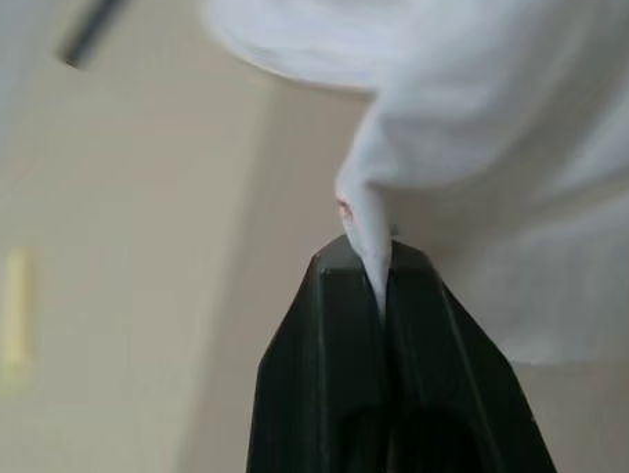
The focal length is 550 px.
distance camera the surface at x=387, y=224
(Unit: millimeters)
~81 mm.
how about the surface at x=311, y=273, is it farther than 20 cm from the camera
No.
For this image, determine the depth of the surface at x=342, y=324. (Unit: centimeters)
~6.6 cm.
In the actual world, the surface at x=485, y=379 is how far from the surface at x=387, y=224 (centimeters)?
~2.7 cm.
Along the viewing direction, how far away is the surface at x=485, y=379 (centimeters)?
~6.4 cm.
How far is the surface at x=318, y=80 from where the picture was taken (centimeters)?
~28.0 cm.
